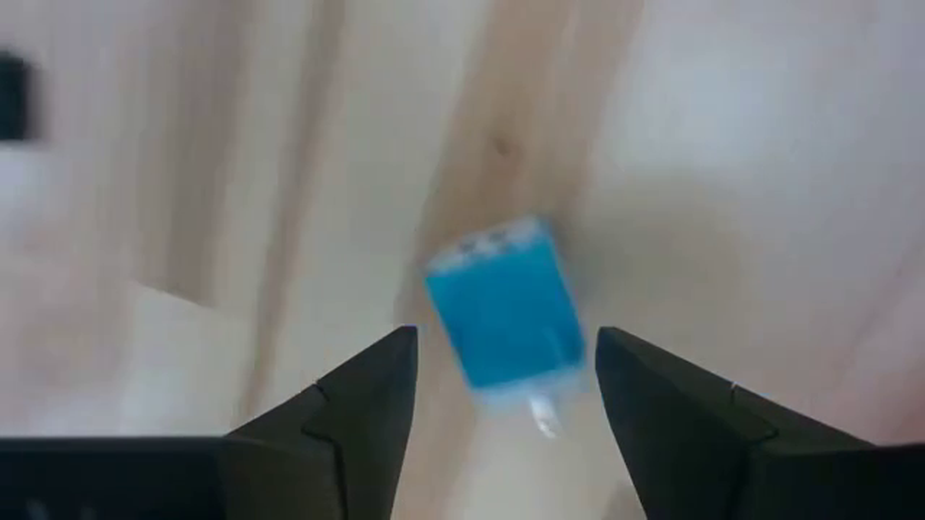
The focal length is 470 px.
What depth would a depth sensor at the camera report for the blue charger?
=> 4.4 in, roughly.
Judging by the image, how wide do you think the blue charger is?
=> That'd be about 1.2 in.
